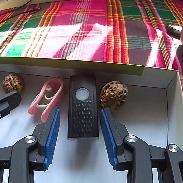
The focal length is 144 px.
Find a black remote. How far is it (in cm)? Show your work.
Position in the image: (82, 110)
Edge pixels: (68, 106), (97, 106)
Size in pixels = 97 − 68 = 29 px
True size ≈ 2.6 cm
Depth = focal length × true size ÷ size in pixels = 144 × 2.6 ÷ 29 = 12.9 cm
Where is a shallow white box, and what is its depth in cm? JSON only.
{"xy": [170, 106], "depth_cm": 12.5}
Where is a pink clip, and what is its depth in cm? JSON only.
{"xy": [48, 99], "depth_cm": 14.6}
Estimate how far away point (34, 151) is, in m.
0.07
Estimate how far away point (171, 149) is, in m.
0.06
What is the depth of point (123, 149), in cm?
7.5
